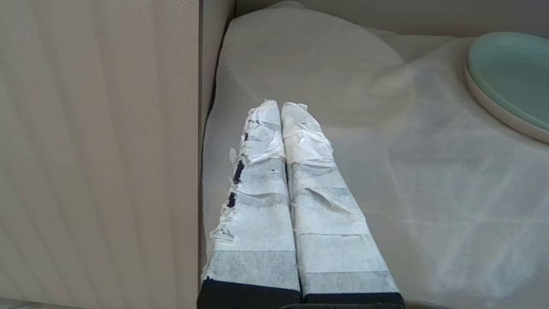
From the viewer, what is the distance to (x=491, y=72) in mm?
500

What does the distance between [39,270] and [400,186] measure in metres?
0.520

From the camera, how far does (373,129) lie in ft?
1.357

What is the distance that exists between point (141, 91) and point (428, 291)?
0.407 metres

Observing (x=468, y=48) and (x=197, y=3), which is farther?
(x=468, y=48)

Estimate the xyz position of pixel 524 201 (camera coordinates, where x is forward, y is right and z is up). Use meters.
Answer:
(0.422, 0.264, -0.050)

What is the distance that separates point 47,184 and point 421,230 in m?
0.406

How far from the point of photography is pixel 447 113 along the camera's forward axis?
45.4 cm

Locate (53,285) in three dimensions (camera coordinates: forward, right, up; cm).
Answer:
(57.9, -34.8, -20.6)

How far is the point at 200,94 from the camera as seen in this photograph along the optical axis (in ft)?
1.022

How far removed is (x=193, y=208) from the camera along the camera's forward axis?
0.415m

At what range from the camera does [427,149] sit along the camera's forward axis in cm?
42.0

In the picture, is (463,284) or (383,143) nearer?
(383,143)

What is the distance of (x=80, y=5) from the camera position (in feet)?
0.819

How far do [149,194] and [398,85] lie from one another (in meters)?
0.328

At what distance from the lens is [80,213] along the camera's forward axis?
430 millimetres

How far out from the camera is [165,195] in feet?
1.309

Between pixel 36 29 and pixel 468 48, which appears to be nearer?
pixel 36 29

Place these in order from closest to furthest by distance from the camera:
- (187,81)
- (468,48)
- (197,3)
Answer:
1. (197,3)
2. (187,81)
3. (468,48)

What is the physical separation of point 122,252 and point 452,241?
0.402 meters

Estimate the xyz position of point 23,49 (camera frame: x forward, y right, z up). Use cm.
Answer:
(27.5, -19.3, 8.1)

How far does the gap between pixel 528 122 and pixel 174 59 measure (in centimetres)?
37.9

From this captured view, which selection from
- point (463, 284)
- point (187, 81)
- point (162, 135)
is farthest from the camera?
point (463, 284)
